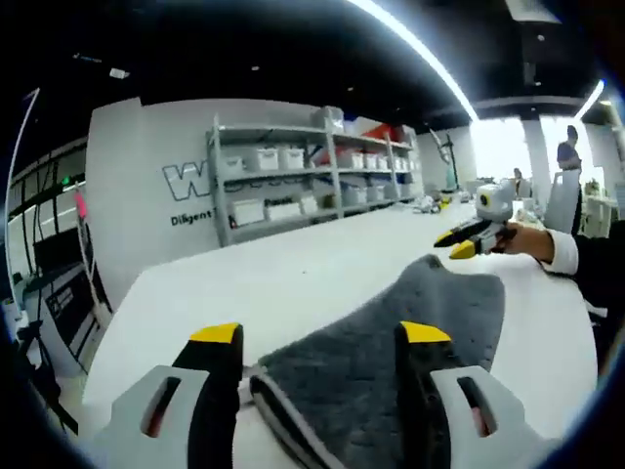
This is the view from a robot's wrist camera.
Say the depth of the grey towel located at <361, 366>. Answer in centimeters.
14.6 cm
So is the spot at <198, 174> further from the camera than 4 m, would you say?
no
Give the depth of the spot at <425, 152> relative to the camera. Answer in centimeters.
515.3 cm
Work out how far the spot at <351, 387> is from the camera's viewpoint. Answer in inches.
5.0 in
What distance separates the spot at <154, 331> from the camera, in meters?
0.244 m
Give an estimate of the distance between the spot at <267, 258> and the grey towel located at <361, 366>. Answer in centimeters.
52.8 cm
